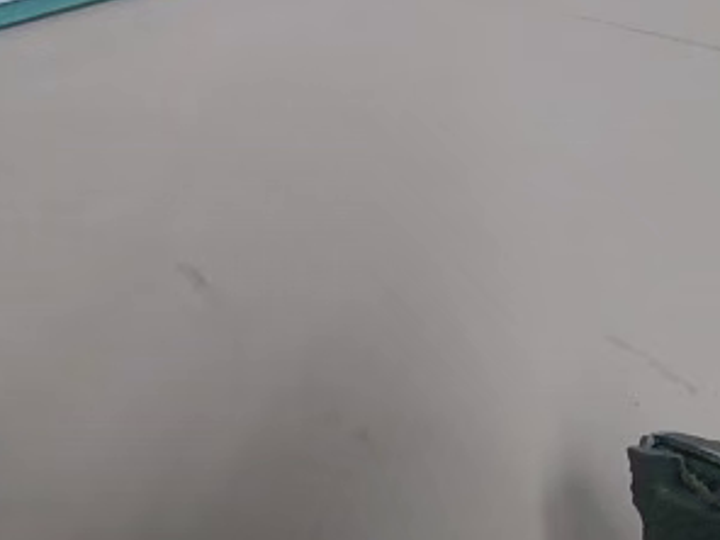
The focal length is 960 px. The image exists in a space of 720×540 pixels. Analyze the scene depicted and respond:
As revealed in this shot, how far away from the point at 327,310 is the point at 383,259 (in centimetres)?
1.5

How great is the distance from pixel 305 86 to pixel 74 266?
64 millimetres

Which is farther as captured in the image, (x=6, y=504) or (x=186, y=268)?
(x=186, y=268)

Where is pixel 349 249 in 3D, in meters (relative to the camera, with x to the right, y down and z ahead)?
(-0.002, -0.003, 0.143)

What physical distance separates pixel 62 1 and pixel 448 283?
3.70 inches

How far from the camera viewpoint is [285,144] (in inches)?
6.30

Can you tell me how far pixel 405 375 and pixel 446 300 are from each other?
0.056 feet

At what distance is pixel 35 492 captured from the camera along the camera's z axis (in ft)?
0.329

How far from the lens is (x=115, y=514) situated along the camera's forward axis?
101 mm

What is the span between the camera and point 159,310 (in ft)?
0.412

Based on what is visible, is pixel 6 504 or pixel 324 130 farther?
pixel 324 130

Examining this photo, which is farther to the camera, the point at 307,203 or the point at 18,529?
the point at 307,203

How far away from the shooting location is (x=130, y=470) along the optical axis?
105mm

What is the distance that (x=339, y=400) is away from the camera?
12.1 cm

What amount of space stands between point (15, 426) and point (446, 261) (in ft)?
0.223

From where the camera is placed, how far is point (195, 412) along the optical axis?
0.375 feet

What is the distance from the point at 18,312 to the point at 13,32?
75 millimetres

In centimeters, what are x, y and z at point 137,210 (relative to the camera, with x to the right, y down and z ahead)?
(-3.3, -0.9, 14.0)

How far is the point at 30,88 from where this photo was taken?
160 millimetres

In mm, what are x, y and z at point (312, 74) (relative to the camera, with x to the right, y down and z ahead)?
(-9, -35, 179)

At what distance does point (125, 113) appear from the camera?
6.27 inches
